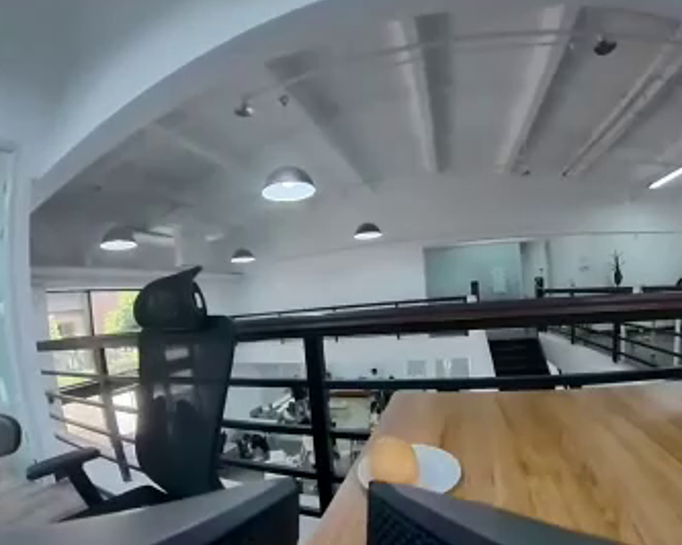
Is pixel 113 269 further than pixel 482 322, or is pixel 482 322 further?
pixel 113 269

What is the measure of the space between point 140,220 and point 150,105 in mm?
4469

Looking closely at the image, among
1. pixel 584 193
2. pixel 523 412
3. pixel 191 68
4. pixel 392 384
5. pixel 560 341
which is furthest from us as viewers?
pixel 584 193

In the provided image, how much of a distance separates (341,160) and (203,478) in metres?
5.270

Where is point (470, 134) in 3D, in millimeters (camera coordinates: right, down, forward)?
(2087, -2318, 4813)

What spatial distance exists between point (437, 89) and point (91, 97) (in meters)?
3.776

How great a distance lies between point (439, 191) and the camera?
6.026 meters

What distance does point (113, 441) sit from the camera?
52.81 inches

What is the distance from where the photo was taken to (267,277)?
6.764 m

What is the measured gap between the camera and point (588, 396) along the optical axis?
57.5cm

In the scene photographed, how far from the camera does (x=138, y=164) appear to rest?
407.0cm

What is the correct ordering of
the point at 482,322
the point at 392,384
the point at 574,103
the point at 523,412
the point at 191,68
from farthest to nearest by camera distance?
the point at 574,103, the point at 191,68, the point at 392,384, the point at 482,322, the point at 523,412

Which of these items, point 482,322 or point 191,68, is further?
point 191,68

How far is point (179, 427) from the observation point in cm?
70.8

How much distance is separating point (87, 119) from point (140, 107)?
50.1cm

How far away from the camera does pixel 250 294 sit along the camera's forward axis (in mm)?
6801

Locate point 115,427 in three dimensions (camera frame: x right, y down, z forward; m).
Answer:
(-1.293, 0.827, 1.362)

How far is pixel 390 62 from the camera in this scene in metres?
3.295

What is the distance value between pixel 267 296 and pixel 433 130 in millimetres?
4594

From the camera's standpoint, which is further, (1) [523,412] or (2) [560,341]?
(2) [560,341]

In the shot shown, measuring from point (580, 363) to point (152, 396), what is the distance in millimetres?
4809

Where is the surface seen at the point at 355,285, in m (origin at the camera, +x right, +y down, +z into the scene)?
(0.299, 0.269, 6.387)

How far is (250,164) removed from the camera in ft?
16.054
